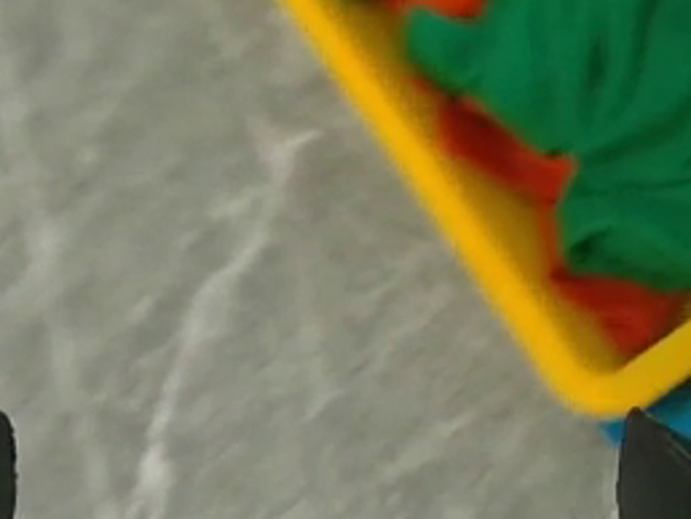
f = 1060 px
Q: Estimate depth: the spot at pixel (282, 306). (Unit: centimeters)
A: 41.6
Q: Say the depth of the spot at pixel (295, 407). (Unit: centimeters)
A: 40.4
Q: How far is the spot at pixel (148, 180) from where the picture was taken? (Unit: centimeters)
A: 45.5
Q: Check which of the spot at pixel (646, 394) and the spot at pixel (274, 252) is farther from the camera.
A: spot at pixel (274, 252)
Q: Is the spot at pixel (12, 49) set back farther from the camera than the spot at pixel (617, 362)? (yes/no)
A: yes
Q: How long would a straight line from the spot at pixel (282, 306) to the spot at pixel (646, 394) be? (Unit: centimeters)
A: 16.4
